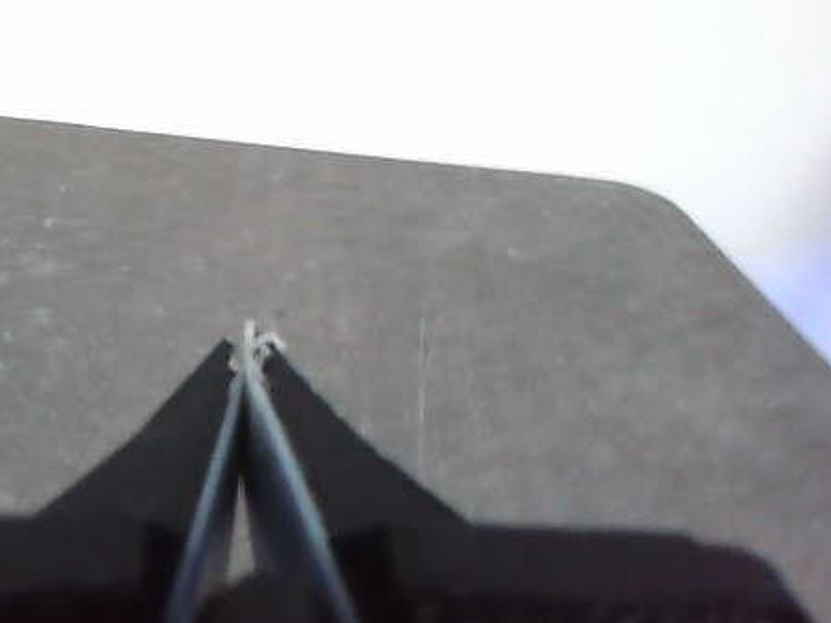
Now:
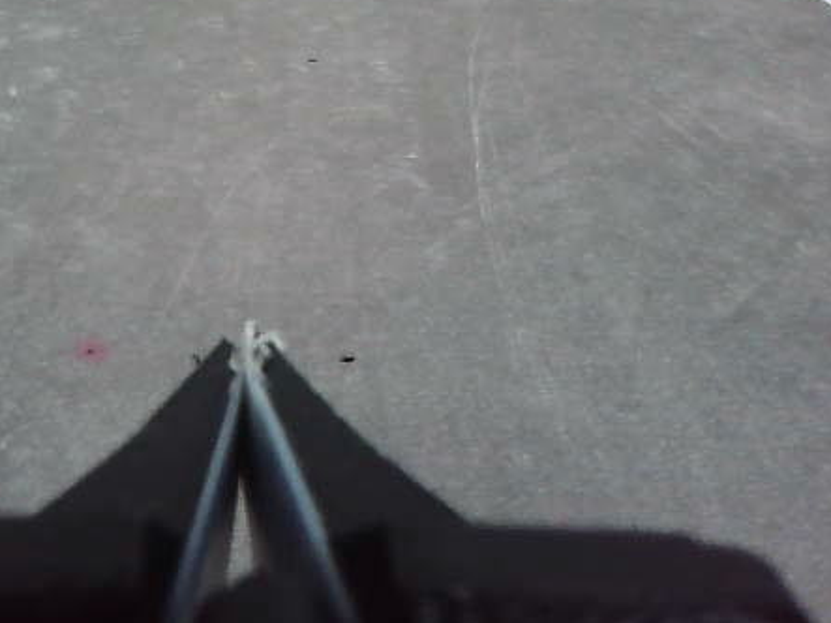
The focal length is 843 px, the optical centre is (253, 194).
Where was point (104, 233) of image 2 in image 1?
hidden
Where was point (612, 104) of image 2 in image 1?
[545, 384]
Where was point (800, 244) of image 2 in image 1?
hidden
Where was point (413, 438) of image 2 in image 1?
out of view
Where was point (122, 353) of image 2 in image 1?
out of view
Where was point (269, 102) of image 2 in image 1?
hidden
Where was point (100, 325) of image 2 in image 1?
hidden
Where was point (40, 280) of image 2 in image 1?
hidden
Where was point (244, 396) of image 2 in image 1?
on the gripper
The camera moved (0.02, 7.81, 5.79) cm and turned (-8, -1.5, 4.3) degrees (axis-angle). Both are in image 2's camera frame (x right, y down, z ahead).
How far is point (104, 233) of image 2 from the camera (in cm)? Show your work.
Same point in image 1: hidden, so can't triangulate
Depth by eye ≈ 34.9 cm
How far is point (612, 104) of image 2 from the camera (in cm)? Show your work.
Same point in image 1: (545, 384)
Lens distortion: small
Without the rotation = (545, 384) rotated by (8, 1.5, -4.3) degrees = (573, 242)
Shift in y = 242 - 104 = 138 px
Pixels from centre = 242 - 194 = 48 px
Depth = (focal length * move down - pixels from centre * move ahead) / shift = (843 * 7.81 - 48 * 5.79) / 138 = (6583.83 - 277.92) / 138 = 6305.91 / 138 = 45.7 cm
